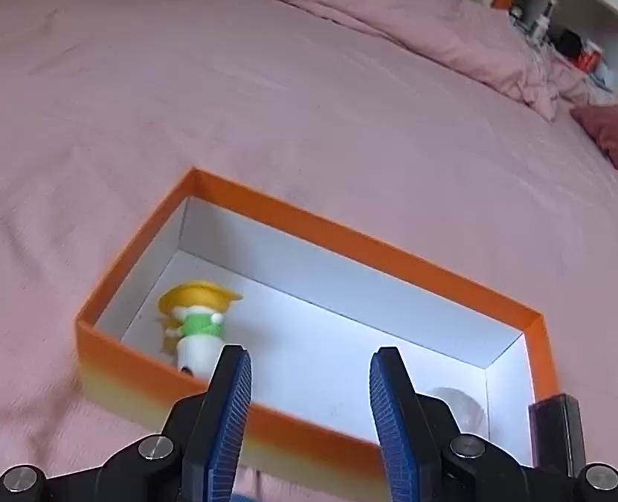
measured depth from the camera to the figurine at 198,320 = 22.1 cm
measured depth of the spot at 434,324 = 28.9 cm
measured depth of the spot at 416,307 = 28.3 cm
